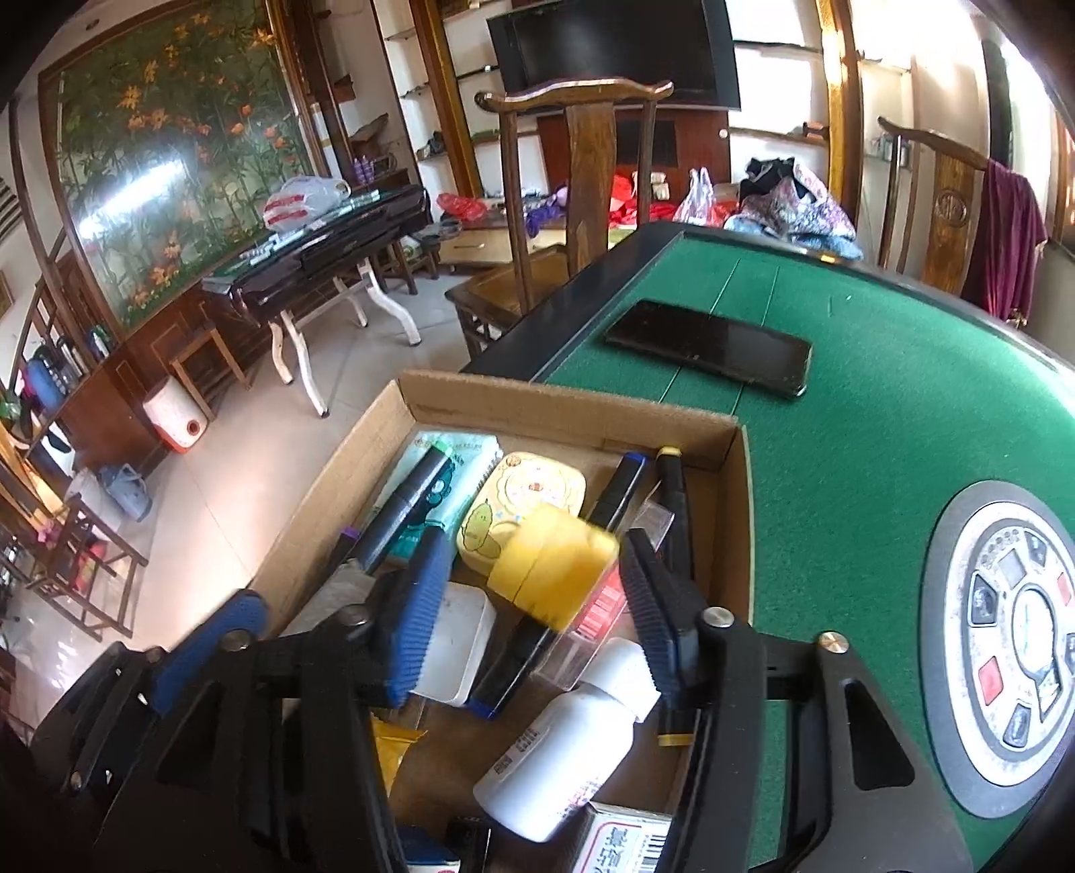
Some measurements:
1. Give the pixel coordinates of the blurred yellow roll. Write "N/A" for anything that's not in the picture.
(x=551, y=571)
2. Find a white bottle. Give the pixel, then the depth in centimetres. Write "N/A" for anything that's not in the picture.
(x=572, y=732), 10.3 cm
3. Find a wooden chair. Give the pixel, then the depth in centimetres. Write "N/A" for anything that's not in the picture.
(x=577, y=175), 66.2 cm
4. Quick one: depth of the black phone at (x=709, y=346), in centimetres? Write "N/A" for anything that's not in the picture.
27.5 cm
